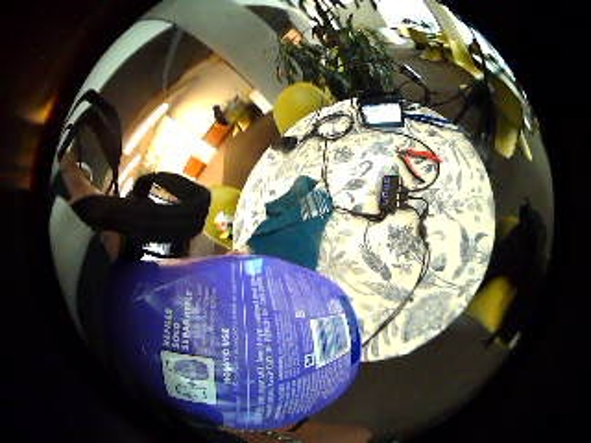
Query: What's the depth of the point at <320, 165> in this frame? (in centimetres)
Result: 44 centimetres.
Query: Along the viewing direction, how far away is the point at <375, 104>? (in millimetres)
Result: 301 millimetres.
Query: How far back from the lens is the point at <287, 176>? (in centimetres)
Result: 52 centimetres.
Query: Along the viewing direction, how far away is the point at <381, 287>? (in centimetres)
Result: 24 centimetres.
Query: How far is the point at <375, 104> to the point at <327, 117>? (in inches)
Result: 9 inches.
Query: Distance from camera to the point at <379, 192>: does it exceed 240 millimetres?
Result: Yes.
